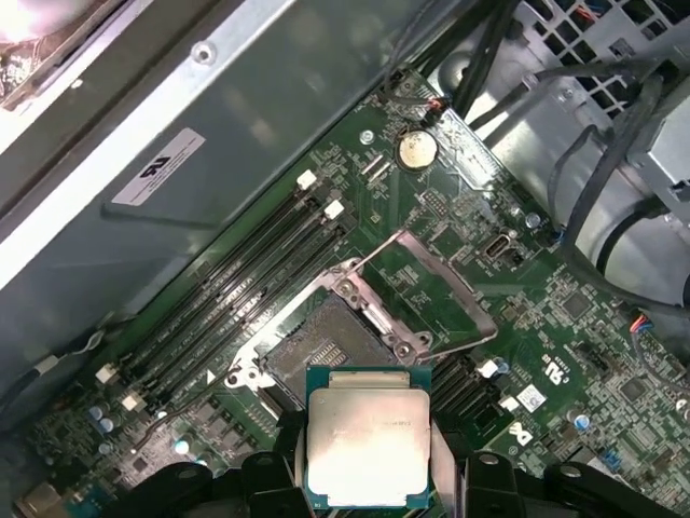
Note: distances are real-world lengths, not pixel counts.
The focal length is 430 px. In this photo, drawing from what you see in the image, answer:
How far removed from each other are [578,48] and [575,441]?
215mm

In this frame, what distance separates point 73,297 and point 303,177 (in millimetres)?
114

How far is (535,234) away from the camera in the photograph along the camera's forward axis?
236mm

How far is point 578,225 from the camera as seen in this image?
196 millimetres

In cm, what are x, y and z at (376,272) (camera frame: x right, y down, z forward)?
(1.8, 0.5, 23.8)

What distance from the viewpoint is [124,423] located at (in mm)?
245

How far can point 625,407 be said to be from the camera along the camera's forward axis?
24.1 cm

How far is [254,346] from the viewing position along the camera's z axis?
240 mm

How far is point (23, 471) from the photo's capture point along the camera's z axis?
22.5 centimetres

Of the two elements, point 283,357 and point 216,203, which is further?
point 283,357

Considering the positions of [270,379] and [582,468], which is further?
[270,379]

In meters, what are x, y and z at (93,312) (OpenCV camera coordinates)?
(-0.116, 0.022, 0.195)

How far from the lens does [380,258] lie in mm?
238

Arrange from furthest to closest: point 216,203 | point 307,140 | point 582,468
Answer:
point 307,140, point 216,203, point 582,468

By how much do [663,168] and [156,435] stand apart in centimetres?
27.7

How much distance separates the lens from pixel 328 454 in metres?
0.14

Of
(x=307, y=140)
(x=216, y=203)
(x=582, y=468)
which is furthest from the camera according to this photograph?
(x=307, y=140)

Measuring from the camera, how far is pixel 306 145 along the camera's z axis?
228 millimetres

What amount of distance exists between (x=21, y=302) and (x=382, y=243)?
16.3 cm

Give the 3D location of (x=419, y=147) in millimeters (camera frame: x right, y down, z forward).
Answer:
(40, -63, 228)

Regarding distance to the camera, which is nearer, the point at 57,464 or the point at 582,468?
the point at 582,468

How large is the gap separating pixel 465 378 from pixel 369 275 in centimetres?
7.8

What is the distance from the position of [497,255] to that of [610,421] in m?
0.12
